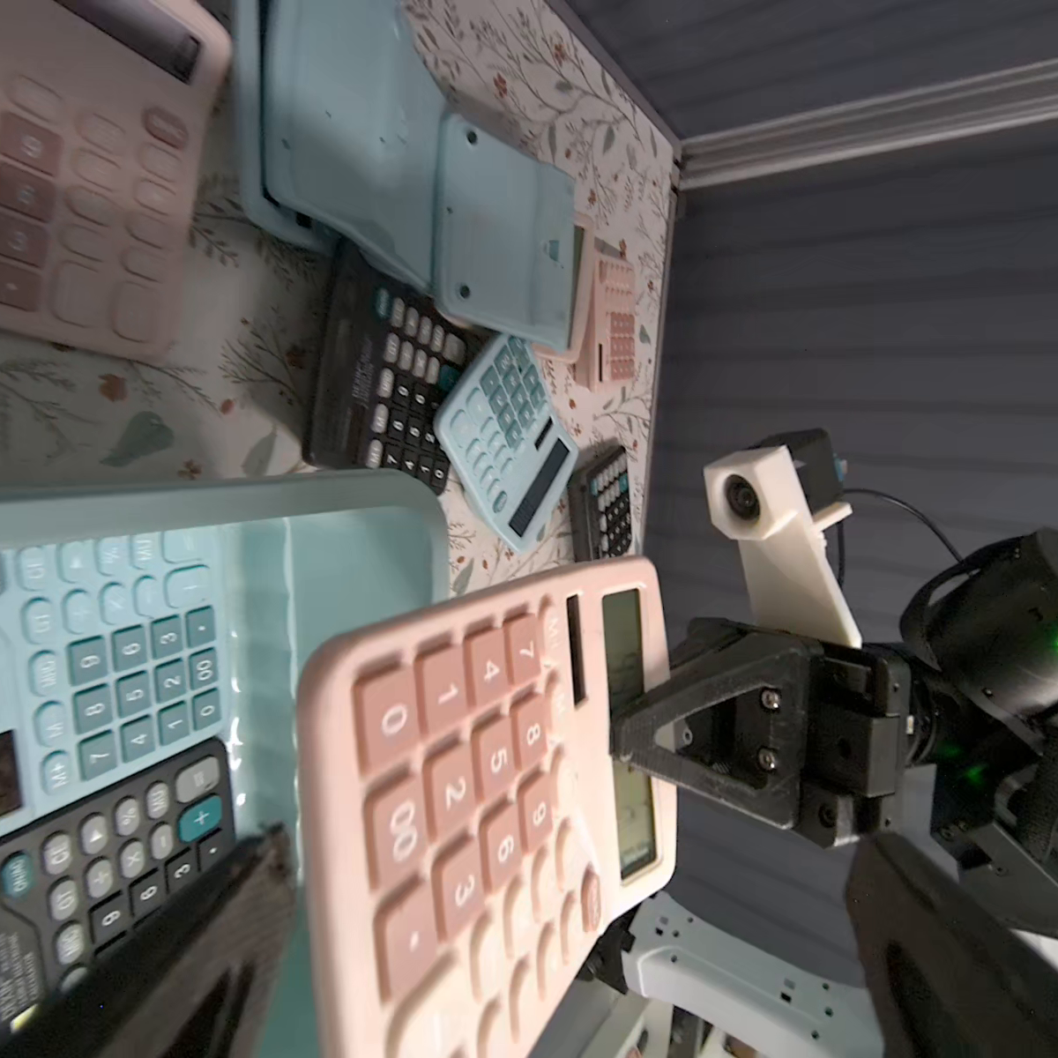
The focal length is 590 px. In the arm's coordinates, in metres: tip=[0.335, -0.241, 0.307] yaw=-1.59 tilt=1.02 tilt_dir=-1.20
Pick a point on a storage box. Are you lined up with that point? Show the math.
Storage box: pixel (85, 504)
Going straight down, the gripper lands at: (401, 788)
Offset right in the image ≈ -0.012 m
Offset up in the image ≈ 0.047 m
Image right, in the arm's axes = (cos(yaw), sin(yaw)) = (cos(-1.59), sin(-1.59)) = (-0.019, -1.000)
Image up, in the arm's axes = (-sin(yaw), cos(yaw)) = (1.000, -0.019)
Move = offset right · image right + offset up · image up = -0.012 · (-0.019, -1.000) + 0.047 · (1.000, -0.019) = (0.047, 0.011) m
Goal = tip + move = (0.335, -0.241) + (0.047, 0.011) = (0.382, -0.230) m
Distance to move = √(0.047² + 0.011²) = 0.048 m
Lined up (within 0.02 m)? 0.048 ≥ 0.02, so no
